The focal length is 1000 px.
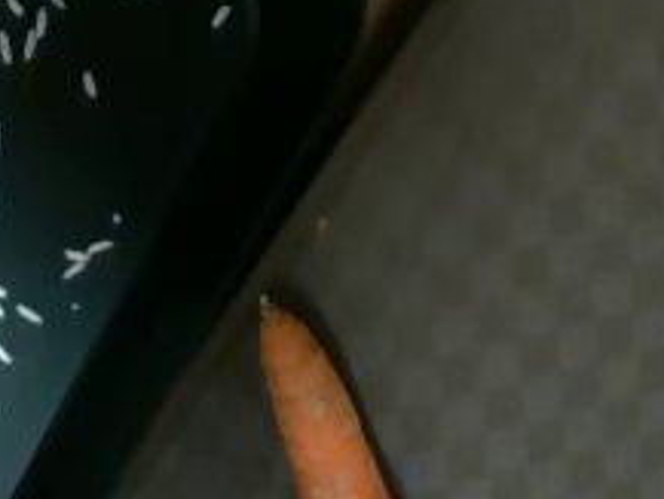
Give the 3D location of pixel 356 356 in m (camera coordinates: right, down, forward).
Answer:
(0.006, 0.029, 0.268)

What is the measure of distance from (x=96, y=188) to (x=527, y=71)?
119 mm

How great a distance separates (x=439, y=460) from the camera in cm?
28.1

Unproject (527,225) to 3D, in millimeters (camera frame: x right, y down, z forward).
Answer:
(51, -6, 285)

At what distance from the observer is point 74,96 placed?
0.763ft

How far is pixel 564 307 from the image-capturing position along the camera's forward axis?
0.292 meters

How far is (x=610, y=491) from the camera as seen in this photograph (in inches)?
12.00

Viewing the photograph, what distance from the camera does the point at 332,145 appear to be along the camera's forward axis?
0.851 ft

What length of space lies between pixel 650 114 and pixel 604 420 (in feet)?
0.282

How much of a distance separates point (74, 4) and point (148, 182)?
0.145ft

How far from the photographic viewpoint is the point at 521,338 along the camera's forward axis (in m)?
0.287

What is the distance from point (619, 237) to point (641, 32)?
0.180 ft

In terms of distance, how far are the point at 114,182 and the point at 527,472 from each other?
14.5 cm

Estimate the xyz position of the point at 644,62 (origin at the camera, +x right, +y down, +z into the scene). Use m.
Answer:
(0.082, -0.049, 0.295)

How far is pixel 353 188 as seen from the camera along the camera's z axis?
263 millimetres

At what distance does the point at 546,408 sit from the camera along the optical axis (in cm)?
29.3

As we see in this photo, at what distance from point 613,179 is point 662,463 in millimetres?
87

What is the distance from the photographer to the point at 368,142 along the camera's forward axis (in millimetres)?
264
